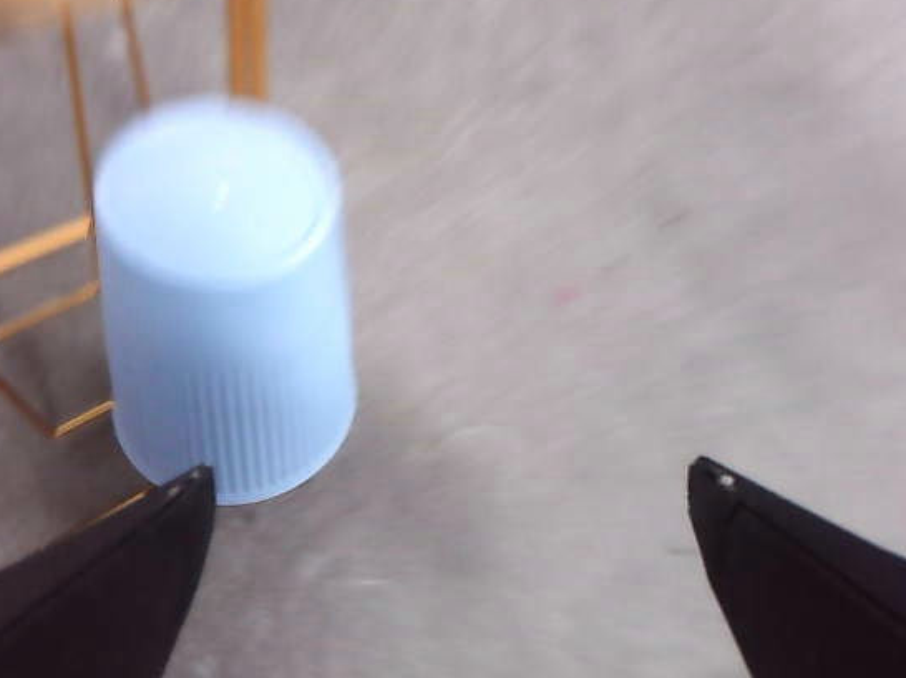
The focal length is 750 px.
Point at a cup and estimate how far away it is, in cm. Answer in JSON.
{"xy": [228, 290], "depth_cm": 17.6}
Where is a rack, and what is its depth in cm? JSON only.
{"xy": [43, 246], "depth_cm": 33.4}
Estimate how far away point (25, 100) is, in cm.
37.0
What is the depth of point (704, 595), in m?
0.317
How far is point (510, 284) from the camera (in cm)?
37.8
